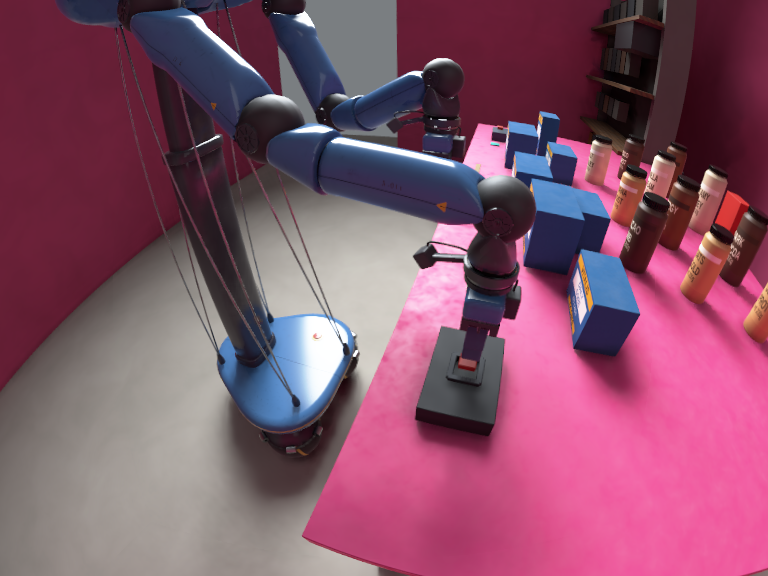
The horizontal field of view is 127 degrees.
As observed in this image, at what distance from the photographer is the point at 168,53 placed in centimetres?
34.7

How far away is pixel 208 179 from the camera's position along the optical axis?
80.4 centimetres

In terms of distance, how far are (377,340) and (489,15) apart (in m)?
3.129

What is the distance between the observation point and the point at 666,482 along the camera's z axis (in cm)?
36.6

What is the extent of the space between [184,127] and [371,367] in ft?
4.036

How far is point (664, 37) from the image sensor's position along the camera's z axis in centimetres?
118.6

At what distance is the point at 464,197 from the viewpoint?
0.334m

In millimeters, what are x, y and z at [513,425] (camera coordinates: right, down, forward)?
(206, 219, 494)

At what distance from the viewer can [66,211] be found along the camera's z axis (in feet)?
5.432

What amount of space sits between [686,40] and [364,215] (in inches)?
106.88

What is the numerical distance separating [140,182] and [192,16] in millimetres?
2601

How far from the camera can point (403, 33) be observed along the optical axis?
9.278ft

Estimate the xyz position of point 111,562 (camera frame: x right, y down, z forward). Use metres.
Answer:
(-1.056, 1.063, 0.726)

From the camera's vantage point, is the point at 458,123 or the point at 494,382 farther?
the point at 458,123

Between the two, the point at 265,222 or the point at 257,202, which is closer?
the point at 265,222

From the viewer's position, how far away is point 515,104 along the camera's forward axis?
2.951 m

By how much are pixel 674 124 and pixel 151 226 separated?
13.253 feet

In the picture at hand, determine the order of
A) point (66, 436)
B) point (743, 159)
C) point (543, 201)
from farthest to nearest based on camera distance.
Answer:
point (743, 159), point (66, 436), point (543, 201)

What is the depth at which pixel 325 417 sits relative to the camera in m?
1.348

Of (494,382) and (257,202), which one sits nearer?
(494,382)

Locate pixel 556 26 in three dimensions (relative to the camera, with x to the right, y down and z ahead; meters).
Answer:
(1.622, -2.458, 2.304)

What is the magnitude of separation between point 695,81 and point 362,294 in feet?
11.495

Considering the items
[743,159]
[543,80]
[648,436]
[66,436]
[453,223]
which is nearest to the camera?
[453,223]
